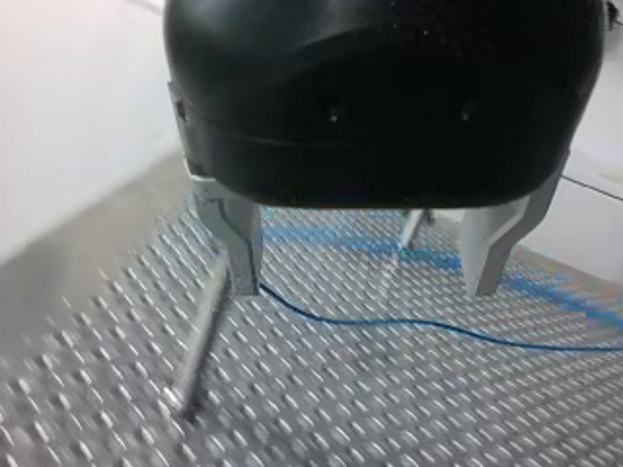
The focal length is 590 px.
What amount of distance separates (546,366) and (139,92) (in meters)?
0.959

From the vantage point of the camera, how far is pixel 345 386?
1.170 ft

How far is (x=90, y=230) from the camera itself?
0.417 m

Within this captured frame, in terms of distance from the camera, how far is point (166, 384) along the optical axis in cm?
30.7

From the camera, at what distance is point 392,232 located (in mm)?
626

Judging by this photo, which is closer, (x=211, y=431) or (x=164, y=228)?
(x=211, y=431)

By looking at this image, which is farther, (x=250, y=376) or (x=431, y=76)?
(x=250, y=376)

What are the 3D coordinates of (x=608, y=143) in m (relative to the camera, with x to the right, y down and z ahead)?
(0.630, -0.192, 1.258)

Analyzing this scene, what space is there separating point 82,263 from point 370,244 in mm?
284

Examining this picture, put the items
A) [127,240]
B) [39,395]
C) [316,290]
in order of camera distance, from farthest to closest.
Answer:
1. [316,290]
2. [127,240]
3. [39,395]

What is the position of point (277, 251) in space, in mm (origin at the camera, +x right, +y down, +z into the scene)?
(-28, 15, 487)

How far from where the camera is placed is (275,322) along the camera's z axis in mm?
394

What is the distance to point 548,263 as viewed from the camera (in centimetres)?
71.9

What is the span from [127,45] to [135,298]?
35.56 inches

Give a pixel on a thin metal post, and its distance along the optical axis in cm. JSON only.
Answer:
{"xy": [203, 322], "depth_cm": 27.6}

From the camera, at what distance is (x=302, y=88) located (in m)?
0.079

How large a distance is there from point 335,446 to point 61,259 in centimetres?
20.5

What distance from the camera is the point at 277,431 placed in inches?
11.97
